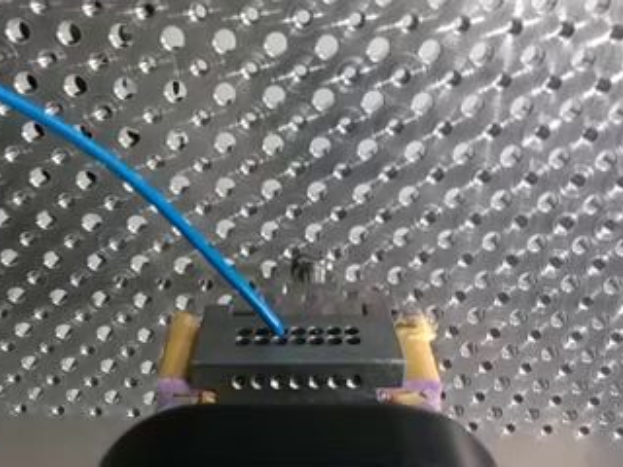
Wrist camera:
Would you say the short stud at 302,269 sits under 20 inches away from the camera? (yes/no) Yes.
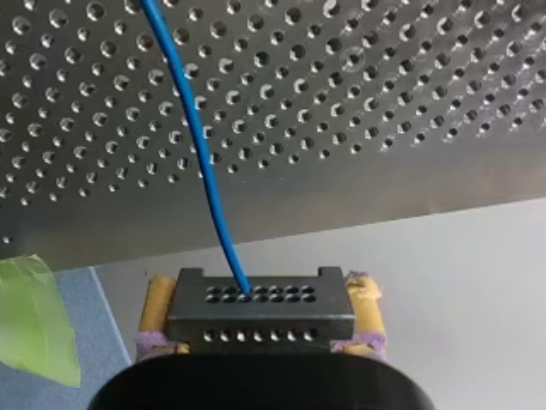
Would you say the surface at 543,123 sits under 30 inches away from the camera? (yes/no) Yes.
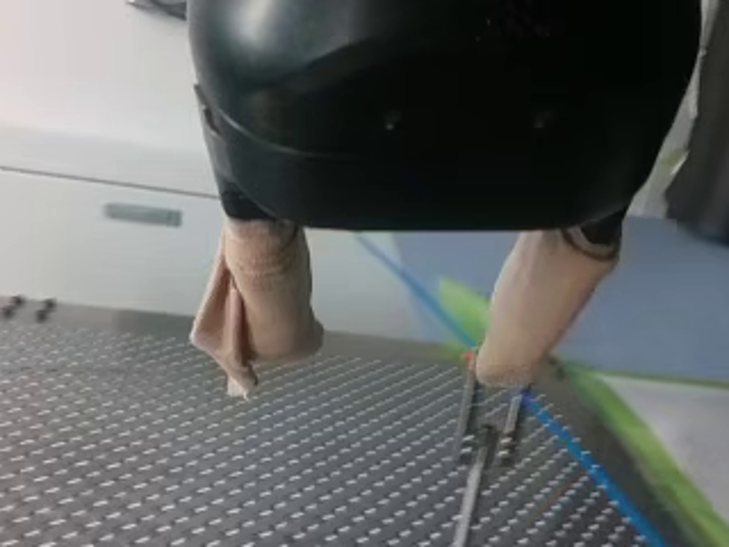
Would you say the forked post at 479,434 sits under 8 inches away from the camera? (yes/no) No.
